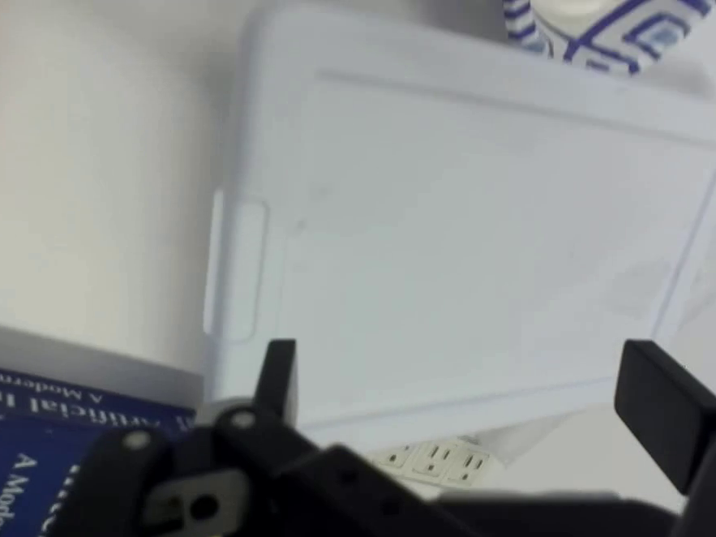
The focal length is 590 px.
> Which direction of camera yaw, left or right, would take the patterned bowl near <608, 35> farther from the middle of the image?
left
> Trimming one side off the image so that the part of the patterned bowl near <608, 35> is cut out, which side goes, the right or left?
right
